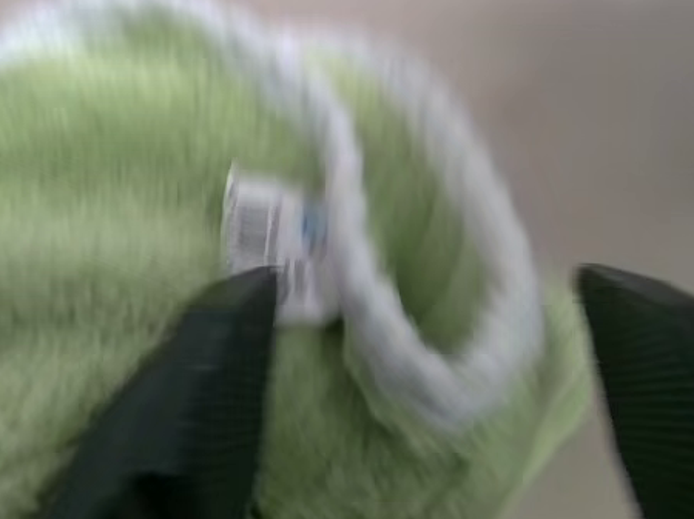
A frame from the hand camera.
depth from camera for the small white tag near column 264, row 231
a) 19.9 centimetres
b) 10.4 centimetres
b
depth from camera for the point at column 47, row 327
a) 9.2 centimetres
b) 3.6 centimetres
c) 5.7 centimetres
a
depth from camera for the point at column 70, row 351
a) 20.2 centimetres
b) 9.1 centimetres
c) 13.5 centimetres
b
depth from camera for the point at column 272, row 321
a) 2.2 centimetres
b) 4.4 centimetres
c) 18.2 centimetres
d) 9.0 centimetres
d
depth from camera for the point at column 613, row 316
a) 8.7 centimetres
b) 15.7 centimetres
a
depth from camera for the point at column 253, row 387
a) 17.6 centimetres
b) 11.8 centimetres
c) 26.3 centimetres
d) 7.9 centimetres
d
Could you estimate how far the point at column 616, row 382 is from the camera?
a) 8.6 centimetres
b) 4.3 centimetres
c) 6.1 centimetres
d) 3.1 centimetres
a
